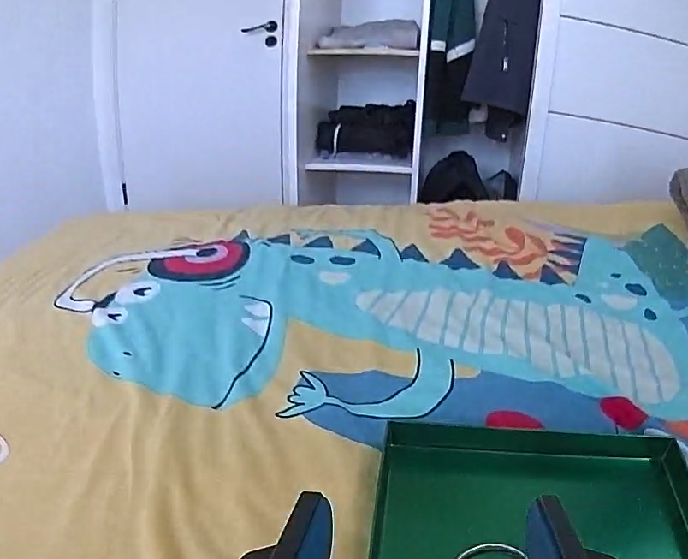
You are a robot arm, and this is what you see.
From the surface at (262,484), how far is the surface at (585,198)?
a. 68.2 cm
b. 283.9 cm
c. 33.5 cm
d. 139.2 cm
d.
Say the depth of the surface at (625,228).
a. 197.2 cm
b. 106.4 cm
b.
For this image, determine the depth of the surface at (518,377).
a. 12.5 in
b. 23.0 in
b.
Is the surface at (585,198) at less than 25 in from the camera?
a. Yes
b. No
b.
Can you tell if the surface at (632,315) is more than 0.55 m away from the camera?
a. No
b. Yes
b.
